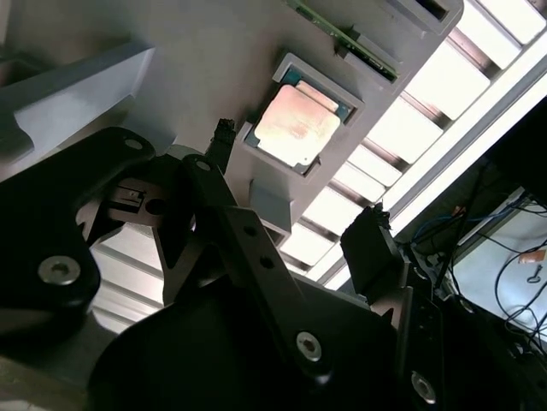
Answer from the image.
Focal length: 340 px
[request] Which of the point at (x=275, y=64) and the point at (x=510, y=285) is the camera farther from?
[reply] The point at (x=510, y=285) is further.
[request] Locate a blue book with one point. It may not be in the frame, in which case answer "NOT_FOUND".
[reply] NOT_FOUND
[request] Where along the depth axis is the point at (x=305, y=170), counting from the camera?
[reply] The depth is 9 in.
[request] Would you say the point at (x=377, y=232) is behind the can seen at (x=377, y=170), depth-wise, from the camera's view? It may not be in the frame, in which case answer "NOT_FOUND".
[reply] NOT_FOUND
